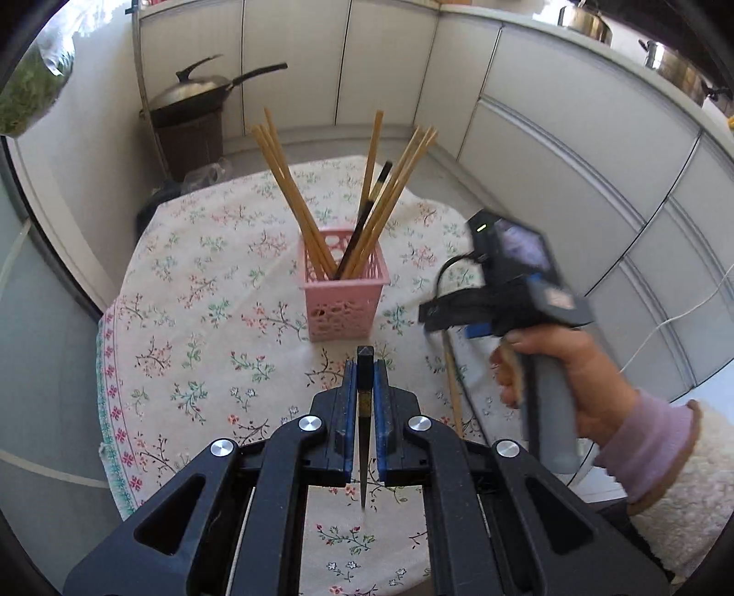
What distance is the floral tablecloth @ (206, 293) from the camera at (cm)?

32.3

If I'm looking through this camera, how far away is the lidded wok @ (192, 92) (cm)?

53.6

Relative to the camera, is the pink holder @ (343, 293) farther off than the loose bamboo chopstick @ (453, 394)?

Nope

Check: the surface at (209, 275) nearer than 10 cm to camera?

Nope

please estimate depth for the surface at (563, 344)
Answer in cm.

14.9

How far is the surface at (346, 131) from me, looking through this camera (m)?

1.159

